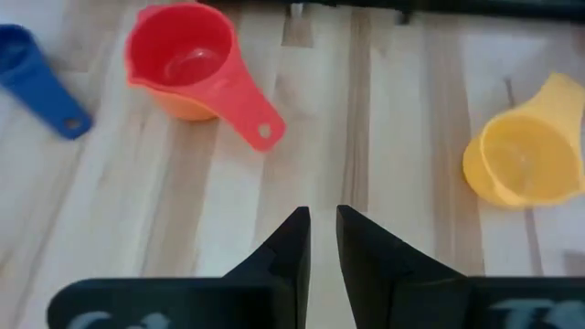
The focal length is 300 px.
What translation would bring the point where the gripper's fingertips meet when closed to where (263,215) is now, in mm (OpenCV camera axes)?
(-33, 16, 110)

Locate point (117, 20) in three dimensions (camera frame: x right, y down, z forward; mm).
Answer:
(-166, -138, 274)

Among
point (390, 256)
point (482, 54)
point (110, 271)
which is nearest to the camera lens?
point (390, 256)

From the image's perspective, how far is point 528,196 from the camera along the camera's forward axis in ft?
0.667

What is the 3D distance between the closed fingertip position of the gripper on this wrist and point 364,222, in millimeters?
23

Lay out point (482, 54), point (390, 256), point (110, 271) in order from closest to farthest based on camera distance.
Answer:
point (390, 256) < point (110, 271) < point (482, 54)

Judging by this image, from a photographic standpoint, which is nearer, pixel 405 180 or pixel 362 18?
pixel 405 180

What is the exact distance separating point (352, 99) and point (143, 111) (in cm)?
17.5

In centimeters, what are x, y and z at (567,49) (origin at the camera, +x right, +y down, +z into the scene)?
(24.7, -10.7, 26.6)

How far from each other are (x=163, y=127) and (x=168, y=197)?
0.197 feet

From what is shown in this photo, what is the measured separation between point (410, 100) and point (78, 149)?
0.906 ft

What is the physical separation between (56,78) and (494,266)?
0.365 metres

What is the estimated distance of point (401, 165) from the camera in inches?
9.15

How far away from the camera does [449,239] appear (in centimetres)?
21.5

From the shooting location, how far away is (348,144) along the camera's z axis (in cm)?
23.8

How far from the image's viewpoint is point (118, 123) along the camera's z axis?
242 mm

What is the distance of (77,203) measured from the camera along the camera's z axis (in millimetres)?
222

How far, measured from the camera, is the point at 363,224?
88mm

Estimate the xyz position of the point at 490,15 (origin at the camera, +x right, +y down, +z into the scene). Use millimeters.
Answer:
(185, -145, 277)

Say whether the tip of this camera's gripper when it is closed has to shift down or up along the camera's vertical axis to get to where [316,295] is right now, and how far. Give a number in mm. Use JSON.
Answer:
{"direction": "down", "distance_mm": 68}

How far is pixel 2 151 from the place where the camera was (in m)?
0.234

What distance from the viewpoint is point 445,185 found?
0.745ft

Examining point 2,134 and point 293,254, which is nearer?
point 293,254

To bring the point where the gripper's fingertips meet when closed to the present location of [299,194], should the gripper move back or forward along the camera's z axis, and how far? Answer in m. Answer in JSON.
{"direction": "forward", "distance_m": 0.115}

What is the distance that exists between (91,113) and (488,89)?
13.31 inches

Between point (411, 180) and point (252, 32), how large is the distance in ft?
0.627

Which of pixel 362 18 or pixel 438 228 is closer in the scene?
pixel 438 228
